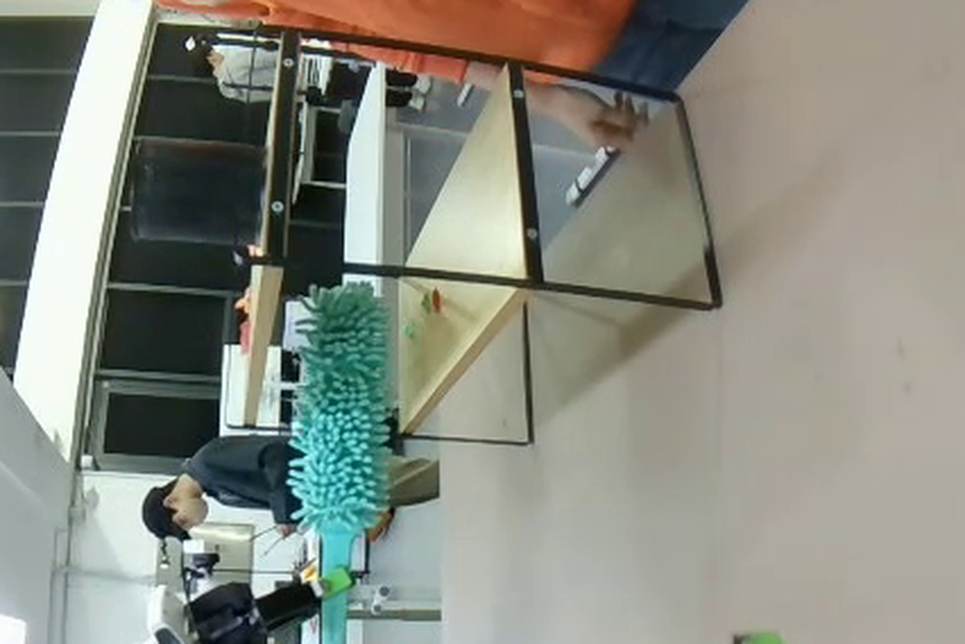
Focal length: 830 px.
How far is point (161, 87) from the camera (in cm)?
526.3
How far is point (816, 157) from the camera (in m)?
0.456
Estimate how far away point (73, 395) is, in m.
5.039
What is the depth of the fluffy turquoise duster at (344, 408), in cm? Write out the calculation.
True span ≈ 9.7 cm
Opposite edges: (295, 408), (388, 408)
Apparent span = 388 - 295 = 93 px
Depth = focal length * true span / apparent span = 830 * 9.7 / 93 = 86.6 cm
